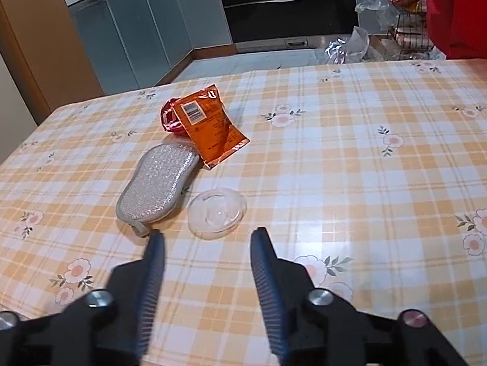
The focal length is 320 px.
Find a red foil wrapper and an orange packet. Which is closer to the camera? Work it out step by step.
Red foil wrapper: pixel (170, 118), depth ≈ 52.3 cm
Orange packet: pixel (212, 131), depth ≈ 46.9 cm
Compare the depths: 46.9 < 52.3
Closer to the camera: orange packet
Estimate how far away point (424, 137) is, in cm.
37.0
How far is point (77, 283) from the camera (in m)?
0.341
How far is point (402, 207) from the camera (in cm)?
30.0
